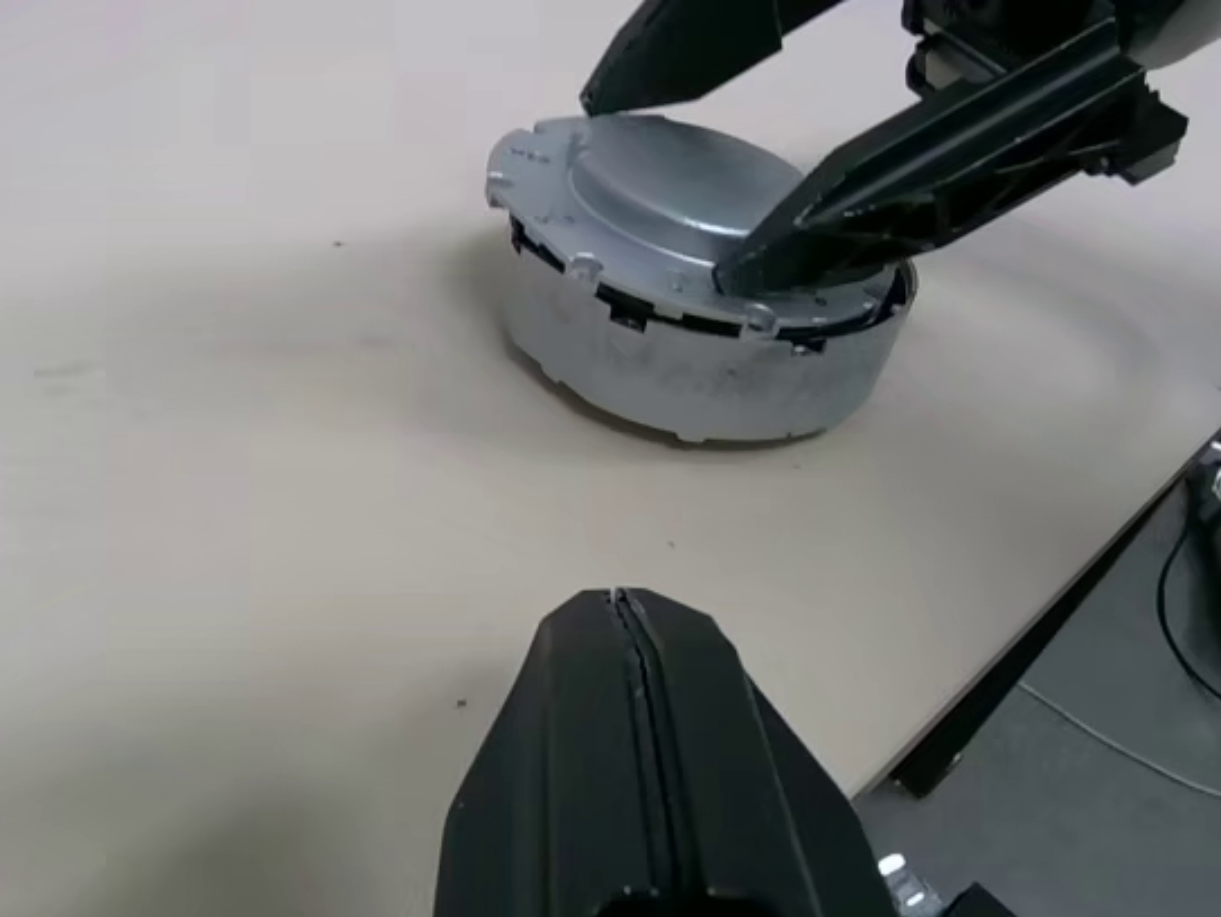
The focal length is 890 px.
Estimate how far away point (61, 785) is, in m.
0.119
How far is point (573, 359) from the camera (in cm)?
18.2
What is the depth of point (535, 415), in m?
0.187
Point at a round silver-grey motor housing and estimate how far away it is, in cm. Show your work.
Pixel: (625, 208)
Edges: (490, 197), (881, 365)
Span in the image = √((881 - 490)² + (365 - 197)²) = 426 px
Real span ≈ 8.7 cm
Distance = focal length · real span / span in the image = 890 · 8.7 / 426 = 18.2 cm
